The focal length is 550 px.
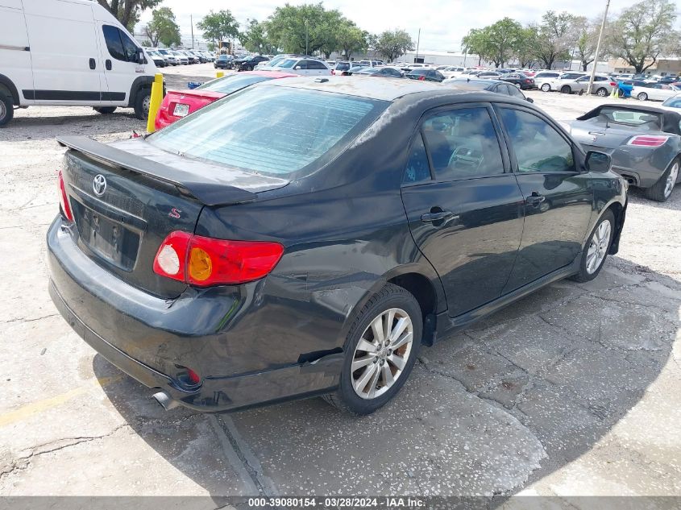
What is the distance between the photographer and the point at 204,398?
222 centimetres

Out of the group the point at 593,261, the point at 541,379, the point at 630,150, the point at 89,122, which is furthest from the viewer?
the point at 89,122

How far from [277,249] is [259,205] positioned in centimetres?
19

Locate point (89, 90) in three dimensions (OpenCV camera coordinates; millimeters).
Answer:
(-5380, -3529, 11766)

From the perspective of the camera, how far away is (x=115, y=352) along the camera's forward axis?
2.44 metres

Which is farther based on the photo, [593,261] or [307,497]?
[593,261]

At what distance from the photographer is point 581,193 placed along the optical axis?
13.8 ft

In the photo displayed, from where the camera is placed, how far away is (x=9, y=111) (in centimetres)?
1097

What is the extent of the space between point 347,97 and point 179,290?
151 centimetres

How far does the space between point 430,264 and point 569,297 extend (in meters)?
2.39

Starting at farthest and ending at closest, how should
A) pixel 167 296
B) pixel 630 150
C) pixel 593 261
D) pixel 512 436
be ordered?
pixel 630 150
pixel 593 261
pixel 512 436
pixel 167 296

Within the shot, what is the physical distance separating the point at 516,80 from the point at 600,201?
42640 millimetres

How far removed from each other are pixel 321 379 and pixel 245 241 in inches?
30.5

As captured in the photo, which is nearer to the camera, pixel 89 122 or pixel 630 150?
pixel 630 150

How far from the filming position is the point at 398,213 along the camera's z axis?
2701mm

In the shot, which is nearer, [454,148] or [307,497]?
[307,497]

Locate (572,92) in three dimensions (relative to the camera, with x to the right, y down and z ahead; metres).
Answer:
(18.19, -12.76, 42.97)

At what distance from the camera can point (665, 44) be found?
7319 centimetres

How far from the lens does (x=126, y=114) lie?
13898 millimetres

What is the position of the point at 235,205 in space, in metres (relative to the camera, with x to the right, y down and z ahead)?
(-0.42, -0.20, 2.19)

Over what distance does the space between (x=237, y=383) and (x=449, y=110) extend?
6.41 ft

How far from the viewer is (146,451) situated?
2572 mm

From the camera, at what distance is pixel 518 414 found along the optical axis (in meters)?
3.07
